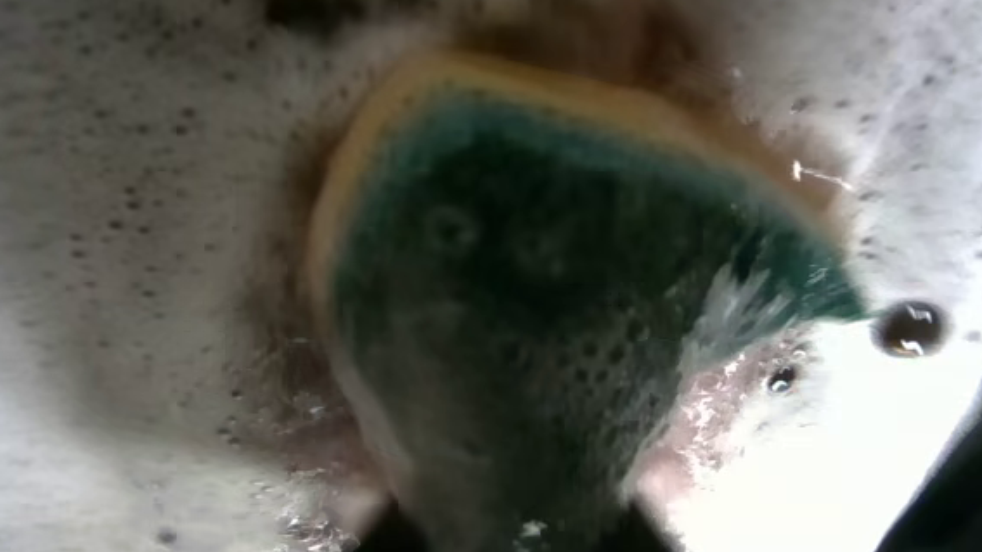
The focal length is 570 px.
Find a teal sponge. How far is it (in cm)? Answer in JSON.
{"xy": [562, 296], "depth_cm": 6.3}
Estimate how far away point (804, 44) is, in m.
0.064
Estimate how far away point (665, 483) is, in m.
0.094
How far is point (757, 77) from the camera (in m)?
0.065
